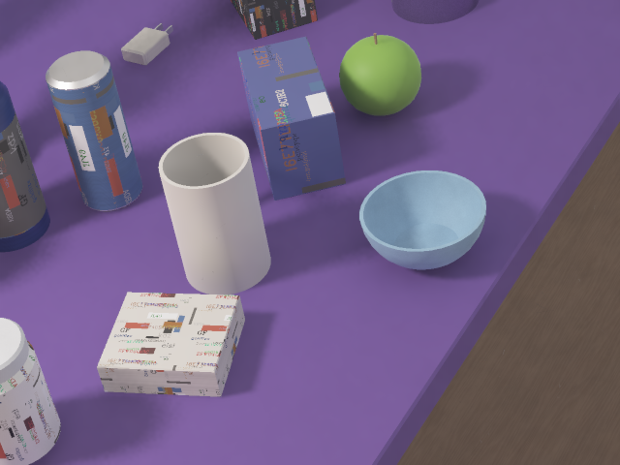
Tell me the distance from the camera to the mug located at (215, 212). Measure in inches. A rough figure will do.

43 in

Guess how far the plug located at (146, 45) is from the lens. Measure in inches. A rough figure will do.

56 in

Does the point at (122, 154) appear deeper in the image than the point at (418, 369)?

yes

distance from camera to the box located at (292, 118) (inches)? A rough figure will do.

46 in

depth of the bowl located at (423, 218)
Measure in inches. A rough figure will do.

46 in

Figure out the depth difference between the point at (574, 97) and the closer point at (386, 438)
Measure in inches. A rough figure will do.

11 in

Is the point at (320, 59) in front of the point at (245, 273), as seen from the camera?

no

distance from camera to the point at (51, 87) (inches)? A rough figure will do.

46 in

